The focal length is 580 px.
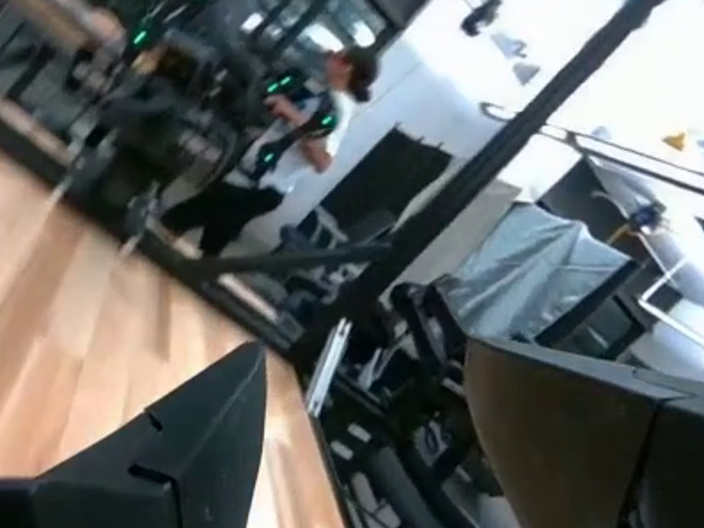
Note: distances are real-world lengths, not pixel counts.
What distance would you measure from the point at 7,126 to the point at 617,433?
0.79 metres

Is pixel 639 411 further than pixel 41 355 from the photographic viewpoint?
No

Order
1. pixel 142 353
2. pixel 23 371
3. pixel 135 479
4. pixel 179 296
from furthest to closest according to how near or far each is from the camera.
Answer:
pixel 179 296 > pixel 142 353 > pixel 23 371 > pixel 135 479

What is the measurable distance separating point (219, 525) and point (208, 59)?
655 millimetres

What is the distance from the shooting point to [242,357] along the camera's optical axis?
0.10m

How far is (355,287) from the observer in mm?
900

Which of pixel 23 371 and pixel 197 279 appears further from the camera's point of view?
pixel 197 279

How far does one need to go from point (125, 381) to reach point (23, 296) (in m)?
0.12

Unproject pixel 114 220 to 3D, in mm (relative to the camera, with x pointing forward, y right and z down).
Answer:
(753, -322, -59)

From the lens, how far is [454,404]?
3.700 feet

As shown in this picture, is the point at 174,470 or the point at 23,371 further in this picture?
the point at 23,371

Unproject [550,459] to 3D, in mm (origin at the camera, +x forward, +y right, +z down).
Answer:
(75, 25, 25)

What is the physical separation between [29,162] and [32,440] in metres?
0.46

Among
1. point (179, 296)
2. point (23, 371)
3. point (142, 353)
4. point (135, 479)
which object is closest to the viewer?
point (135, 479)

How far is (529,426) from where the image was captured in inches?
3.17

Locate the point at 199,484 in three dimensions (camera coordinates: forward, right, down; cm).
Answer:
(6.7, -1.8, 2.6)

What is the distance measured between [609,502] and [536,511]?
0.02 metres

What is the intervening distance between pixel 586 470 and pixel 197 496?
0.148 ft

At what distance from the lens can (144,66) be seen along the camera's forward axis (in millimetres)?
603

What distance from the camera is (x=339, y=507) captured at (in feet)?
2.10

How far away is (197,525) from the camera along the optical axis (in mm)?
66

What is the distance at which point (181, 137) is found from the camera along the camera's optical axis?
61.4cm

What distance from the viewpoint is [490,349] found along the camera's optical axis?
0.304 ft
